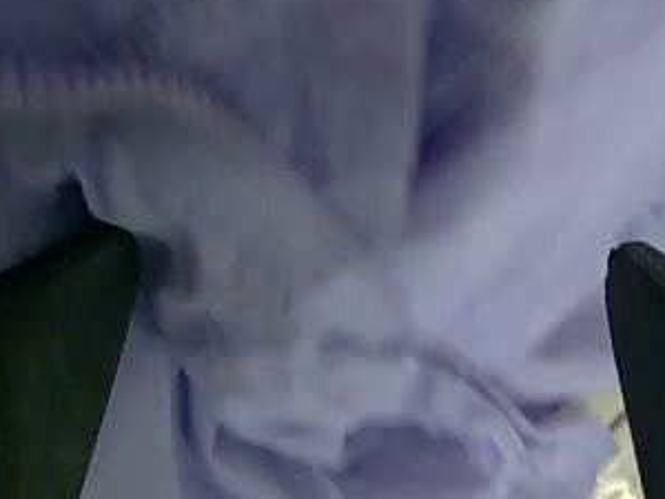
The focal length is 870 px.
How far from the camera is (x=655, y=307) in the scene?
118 mm

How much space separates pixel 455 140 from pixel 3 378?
9.1 centimetres

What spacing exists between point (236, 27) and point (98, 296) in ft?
0.153

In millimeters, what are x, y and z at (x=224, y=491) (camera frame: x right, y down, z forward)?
(-21, 48, 185)

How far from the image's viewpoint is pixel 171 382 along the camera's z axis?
167mm

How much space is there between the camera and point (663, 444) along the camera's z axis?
11.6cm

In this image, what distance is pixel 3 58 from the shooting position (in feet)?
0.398

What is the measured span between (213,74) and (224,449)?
3.14 inches

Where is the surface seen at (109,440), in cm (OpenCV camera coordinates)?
(-4.0, 3.4, 16.5)

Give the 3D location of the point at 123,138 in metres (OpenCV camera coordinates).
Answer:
(-0.032, -0.017, 0.134)

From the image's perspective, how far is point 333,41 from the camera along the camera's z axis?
142 mm

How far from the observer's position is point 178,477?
0.176 metres

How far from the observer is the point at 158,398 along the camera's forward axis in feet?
0.547

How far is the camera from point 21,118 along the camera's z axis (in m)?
0.125

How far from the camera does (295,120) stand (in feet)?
0.480
